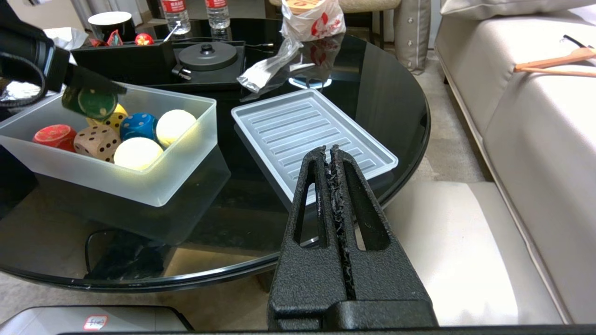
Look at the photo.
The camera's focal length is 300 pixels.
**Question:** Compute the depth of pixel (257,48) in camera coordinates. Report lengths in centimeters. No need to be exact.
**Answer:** 83 centimeters

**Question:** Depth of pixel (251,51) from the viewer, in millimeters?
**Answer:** 815 millimeters

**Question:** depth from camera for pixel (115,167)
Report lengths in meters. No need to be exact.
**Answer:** 0.37 meters

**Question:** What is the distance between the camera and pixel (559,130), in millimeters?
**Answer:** 623 millimeters

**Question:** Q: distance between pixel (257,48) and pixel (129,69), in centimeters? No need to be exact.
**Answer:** 34 centimeters

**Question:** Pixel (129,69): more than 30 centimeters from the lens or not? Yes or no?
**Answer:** Yes

